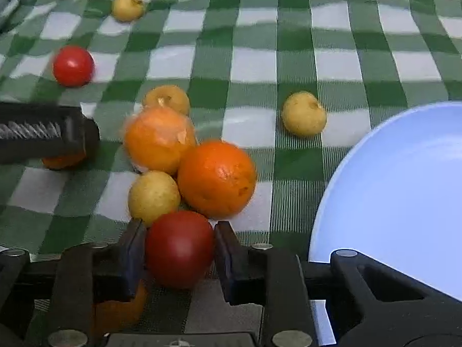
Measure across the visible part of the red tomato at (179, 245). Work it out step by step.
Physical span ≈ 2.9 cm
Endpoints: (179, 209), (179, 289)
Apparent span = 289 - 209 = 80 px
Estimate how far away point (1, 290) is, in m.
0.068
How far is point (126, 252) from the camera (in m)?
0.097
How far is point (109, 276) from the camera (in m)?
0.086
